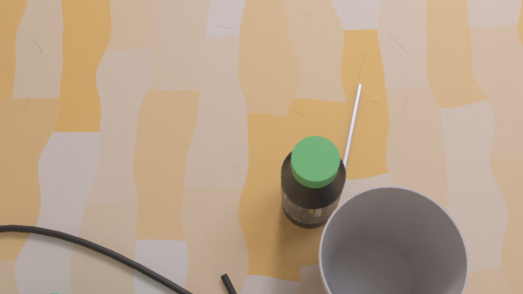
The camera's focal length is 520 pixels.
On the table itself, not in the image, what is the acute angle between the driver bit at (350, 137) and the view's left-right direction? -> 76 degrees
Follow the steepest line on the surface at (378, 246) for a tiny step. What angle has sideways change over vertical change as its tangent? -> 90 degrees
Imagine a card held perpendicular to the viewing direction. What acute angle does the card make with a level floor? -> 23 degrees
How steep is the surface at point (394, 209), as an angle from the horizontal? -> 83 degrees
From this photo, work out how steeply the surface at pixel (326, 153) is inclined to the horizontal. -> 0 degrees
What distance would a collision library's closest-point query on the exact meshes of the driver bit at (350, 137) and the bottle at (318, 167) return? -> 1.3 centimetres
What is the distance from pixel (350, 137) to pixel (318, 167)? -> 11.2 centimetres
